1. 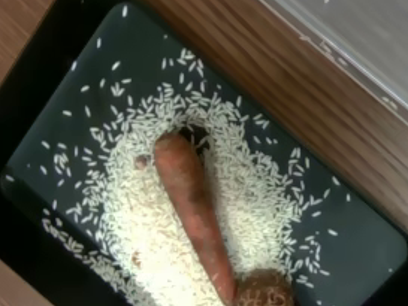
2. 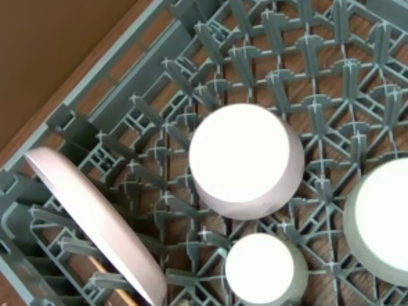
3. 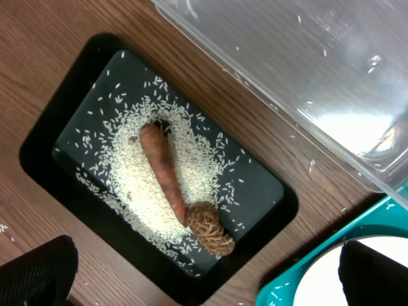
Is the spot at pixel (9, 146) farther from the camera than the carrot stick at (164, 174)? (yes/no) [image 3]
yes
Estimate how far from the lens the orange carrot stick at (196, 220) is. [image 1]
30.4 centimetres
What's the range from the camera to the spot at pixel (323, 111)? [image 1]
29.8 centimetres
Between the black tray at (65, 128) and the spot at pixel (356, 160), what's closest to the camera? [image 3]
the spot at pixel (356, 160)
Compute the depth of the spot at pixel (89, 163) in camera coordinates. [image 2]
55.9 centimetres
